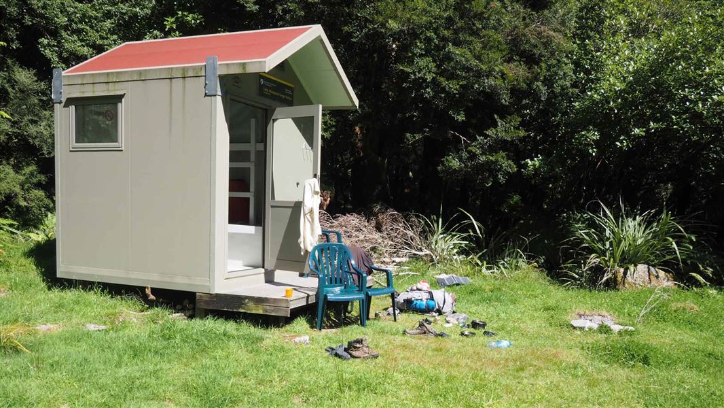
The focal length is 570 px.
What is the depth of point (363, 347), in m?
5.383
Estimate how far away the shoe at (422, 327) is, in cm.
641.8
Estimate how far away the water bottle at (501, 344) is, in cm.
606.2
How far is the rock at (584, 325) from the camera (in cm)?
694.1
